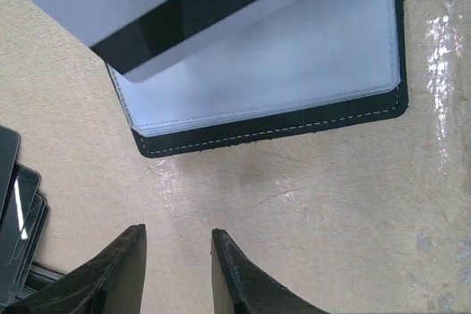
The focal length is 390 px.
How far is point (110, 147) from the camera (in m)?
0.171
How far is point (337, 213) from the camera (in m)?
0.163
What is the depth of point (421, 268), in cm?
16.7
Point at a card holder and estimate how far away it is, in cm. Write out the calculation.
Location: (222, 101)
Opposite edges: (136, 140), (402, 30)
Apparent size = sqrt((402 - 136)**2 + (140 - 30)**2) = 288 px
True size ~ 10.4 cm
Depth = focal length * true size / apparent size = 390 * 10.4 / 288 = 14.1 cm
